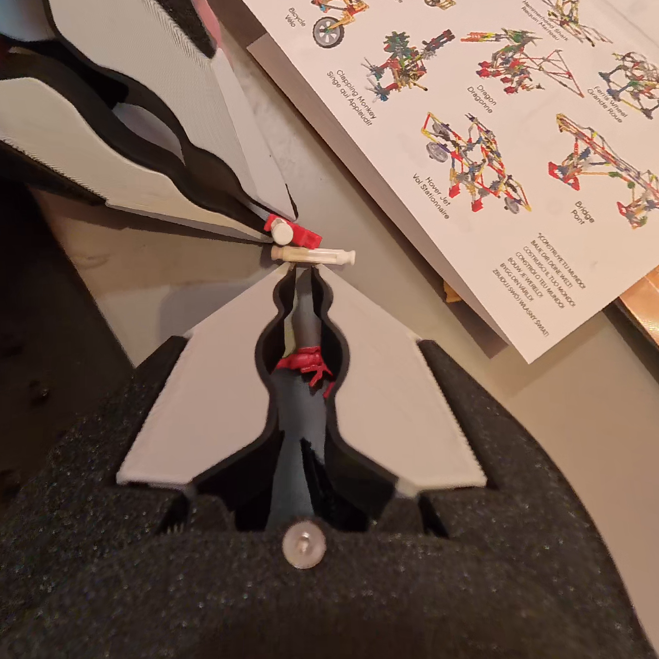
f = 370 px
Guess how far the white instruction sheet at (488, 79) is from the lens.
158 mm

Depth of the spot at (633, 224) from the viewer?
154 mm

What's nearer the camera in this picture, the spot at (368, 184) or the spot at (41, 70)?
The spot at (41, 70)

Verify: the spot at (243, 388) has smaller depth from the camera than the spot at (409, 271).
Yes

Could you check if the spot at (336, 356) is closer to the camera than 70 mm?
No

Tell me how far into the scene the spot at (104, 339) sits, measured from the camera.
145 mm

